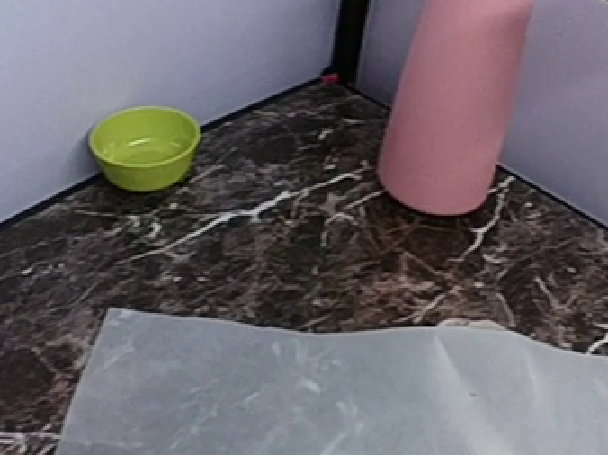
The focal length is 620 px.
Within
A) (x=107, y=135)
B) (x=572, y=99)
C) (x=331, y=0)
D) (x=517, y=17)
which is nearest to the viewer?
(x=517, y=17)

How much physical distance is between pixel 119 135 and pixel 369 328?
0.33 meters

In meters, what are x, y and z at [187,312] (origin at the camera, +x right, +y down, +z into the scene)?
(-0.097, 0.070, 0.504)

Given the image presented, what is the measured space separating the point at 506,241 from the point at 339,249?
17.6cm

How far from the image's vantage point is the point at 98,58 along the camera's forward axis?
1.907 ft

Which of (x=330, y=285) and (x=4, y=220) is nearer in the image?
(x=330, y=285)

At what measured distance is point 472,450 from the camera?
0.41 m

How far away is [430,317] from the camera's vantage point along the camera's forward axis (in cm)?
52.1

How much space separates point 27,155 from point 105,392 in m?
0.27

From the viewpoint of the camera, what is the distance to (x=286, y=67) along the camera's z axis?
81.8 centimetres

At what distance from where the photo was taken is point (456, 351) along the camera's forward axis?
18.25 inches

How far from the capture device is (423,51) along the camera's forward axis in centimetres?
54.0

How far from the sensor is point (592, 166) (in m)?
0.70

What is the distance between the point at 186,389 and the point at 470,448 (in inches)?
8.41

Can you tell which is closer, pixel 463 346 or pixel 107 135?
pixel 463 346

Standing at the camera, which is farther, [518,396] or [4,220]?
[4,220]

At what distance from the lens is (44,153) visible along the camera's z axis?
588 millimetres

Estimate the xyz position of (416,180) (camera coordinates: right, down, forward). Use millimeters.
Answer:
(111, -46, 601)

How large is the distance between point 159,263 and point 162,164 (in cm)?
9.6

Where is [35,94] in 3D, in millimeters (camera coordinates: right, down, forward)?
(-259, -127, 547)

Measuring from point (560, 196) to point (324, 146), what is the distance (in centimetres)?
31.5

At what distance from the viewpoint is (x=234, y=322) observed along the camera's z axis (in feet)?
1.64

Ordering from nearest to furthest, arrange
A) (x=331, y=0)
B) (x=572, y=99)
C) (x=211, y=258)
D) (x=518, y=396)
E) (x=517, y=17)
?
(x=518, y=396), (x=517, y=17), (x=211, y=258), (x=572, y=99), (x=331, y=0)
